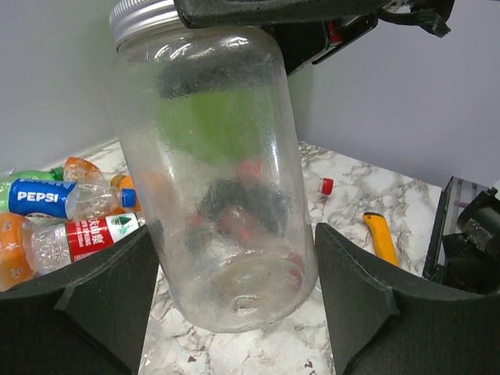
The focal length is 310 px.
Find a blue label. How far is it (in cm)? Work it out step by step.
Location: (30, 195)
Endpoints: (40, 213), (43, 181)
Size in pixels = √((43 - 40)² + (213 - 181)²) = 32 px
True size ≈ 4.8 cm
Depth = focal length × true size / size in pixels = 310 × 4.8 / 32 = 46.5 cm
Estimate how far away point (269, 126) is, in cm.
11.2
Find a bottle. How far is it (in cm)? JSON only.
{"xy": [315, 183], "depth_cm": 61.1}
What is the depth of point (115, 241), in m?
0.412
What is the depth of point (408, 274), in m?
0.085
